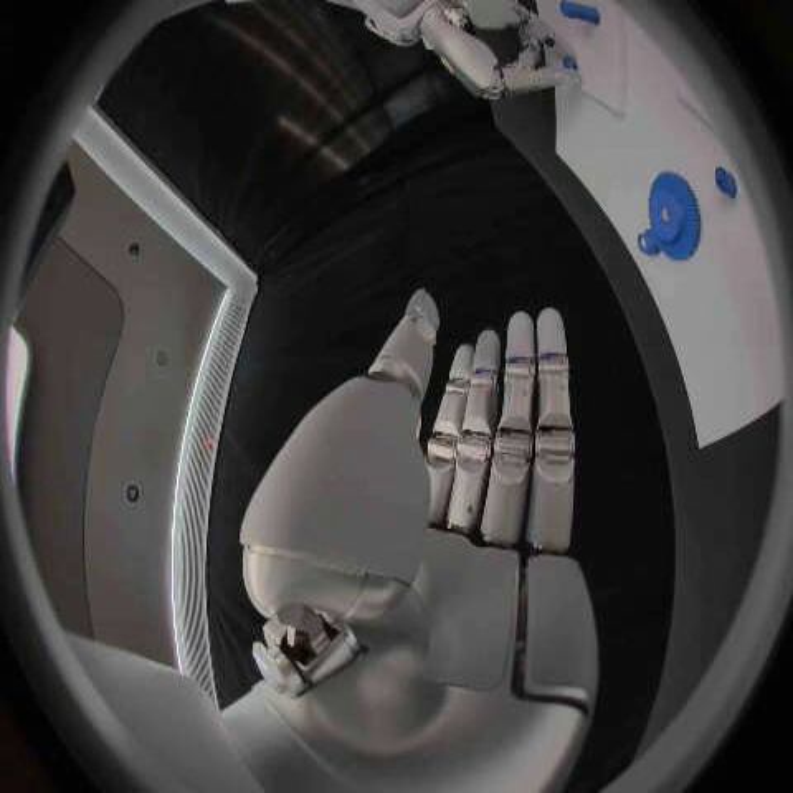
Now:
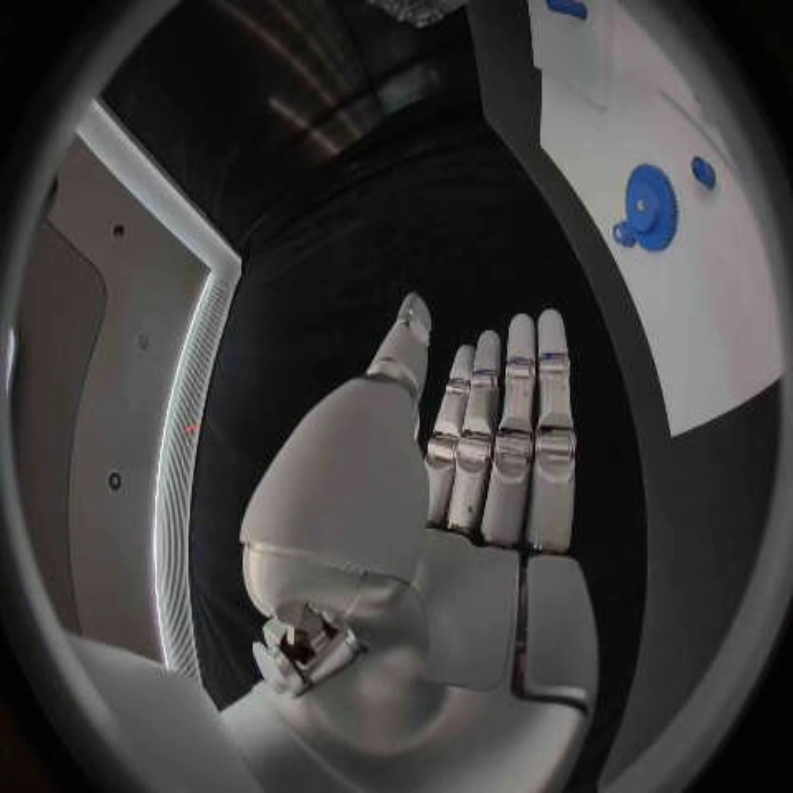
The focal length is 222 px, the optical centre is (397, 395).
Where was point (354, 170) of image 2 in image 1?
[365, 184]
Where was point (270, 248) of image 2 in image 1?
[284, 264]
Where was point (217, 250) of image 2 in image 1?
[232, 267]
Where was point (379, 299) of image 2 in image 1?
[396, 313]
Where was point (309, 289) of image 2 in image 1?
[325, 305]
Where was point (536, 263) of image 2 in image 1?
[553, 270]
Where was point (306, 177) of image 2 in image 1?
[318, 193]
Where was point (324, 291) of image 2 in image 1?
[340, 306]
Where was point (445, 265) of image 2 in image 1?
[461, 276]
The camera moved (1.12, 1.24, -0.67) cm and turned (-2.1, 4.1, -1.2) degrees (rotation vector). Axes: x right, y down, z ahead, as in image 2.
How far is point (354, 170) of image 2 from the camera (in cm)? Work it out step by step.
Match in image 1: (365, 184)
Lens distortion: too large to triangulate
Estimated depth ≈ 100.5 cm
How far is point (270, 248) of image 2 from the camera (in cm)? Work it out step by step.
Match in image 1: (284, 264)
Lens distortion: too large to triangulate
Estimated depth ≈ 123.5 cm
